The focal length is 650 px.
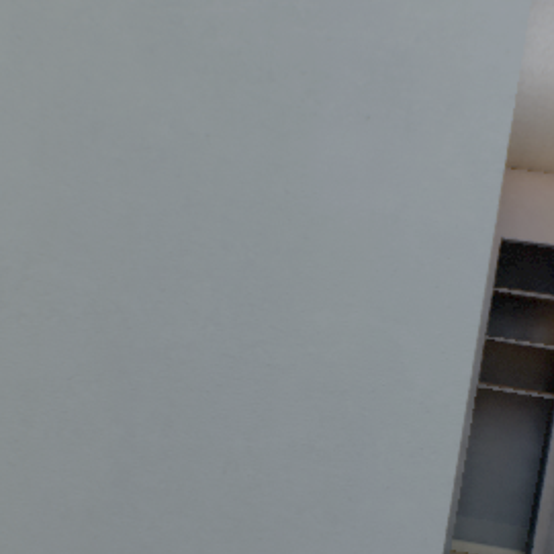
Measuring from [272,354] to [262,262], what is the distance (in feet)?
0.40

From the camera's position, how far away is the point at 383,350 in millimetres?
851

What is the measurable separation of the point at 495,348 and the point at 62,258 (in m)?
3.77

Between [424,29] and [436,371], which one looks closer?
[436,371]

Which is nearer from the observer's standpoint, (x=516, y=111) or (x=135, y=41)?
(x=135, y=41)

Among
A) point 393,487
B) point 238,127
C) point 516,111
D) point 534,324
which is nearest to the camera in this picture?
point 393,487

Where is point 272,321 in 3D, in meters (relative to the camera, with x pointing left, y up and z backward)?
(0.00, -0.07, -0.90)

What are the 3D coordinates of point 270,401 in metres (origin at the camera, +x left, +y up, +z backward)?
(0.00, -0.17, -0.89)

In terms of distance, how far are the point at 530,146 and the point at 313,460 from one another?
2942mm

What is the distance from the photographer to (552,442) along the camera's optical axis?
355 centimetres

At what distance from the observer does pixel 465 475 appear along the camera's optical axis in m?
4.24

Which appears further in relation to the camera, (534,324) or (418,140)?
(534,324)

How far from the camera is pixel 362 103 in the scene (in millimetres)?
894

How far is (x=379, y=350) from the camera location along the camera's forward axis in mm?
853

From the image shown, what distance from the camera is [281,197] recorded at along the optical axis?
0.91 m

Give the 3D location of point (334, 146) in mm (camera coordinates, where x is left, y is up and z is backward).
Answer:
(-83, 164, -899)

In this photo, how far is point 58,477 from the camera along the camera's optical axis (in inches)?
38.0

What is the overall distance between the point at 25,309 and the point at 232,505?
0.40m

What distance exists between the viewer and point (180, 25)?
98 centimetres

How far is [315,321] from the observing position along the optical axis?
2.89ft

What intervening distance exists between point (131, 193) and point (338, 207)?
0.28 metres

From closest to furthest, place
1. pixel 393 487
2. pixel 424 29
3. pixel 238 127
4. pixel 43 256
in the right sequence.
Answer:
1. pixel 393 487
2. pixel 424 29
3. pixel 238 127
4. pixel 43 256

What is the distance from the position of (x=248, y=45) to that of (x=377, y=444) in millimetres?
551
